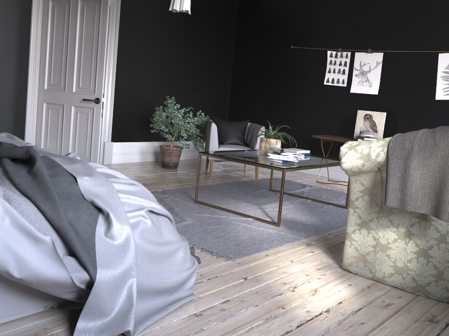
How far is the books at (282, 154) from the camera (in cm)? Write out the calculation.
Opposite edges: (267, 154), (293, 155)
Physical size ≈ 26.9 cm
Apparent size = √((293 − 267)² + (155 − 154)²) = 26 px
Focal length ≈ 480 px
Distance from the camera = focal length × physical size ÷ apparent size = 480 × 26.9 ÷ 26 = 496.6 cm
